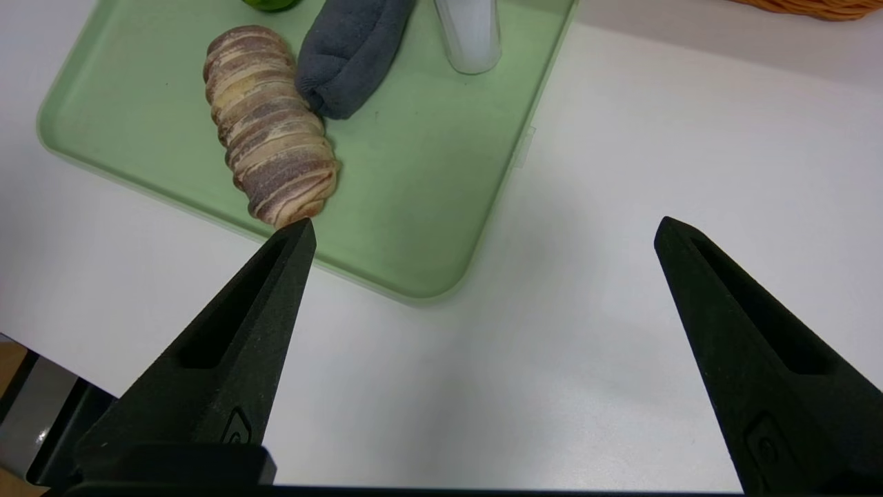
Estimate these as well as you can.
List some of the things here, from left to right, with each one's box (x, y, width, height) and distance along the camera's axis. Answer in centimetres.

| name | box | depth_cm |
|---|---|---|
| green tray | [38, 0, 537, 300] | 31.1 |
| brown striped bread | [203, 26, 136, 202] | 28.3 |
| dark gray cloth | [295, 0, 120, 119] | 28.5 |
| white plastic cup | [435, 0, 67, 74] | 27.0 |

